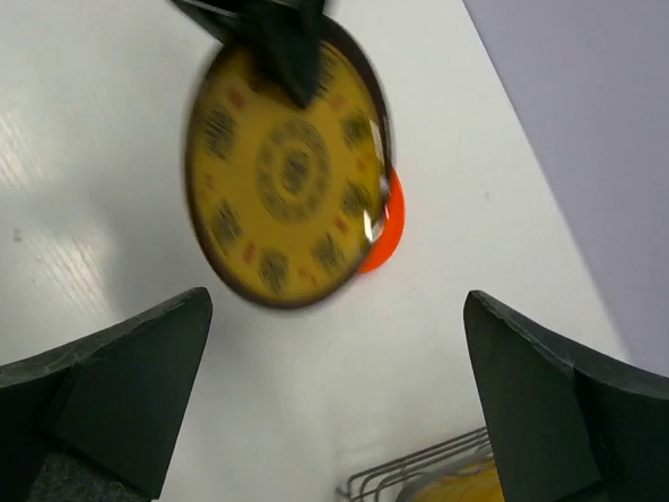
**Question:** distance from the spot at <283, 269> to the spot at <217, 290> in inches? No need to be exact. Just the number.
**Answer:** 6

**Question:** Is it the spot at <568, 276> or the spot at <64, 42> that's closer to the camera?
**Answer:** spot at <64, 42>

**Question:** Which sits closer to the camera, the spot at <148, 314> or the spot at <580, 86>, in this frame?
**Answer:** spot at <148, 314>

**Question:** Which is at a greater distance from the camera, the spot at <313, 360> or the spot at <283, 269>?
**Answer:** spot at <313, 360>

**Question:** From where this photo was taken, how far away is the spot at <217, 290> in inches? No need to be exact. Just the number.
**Answer:** 15

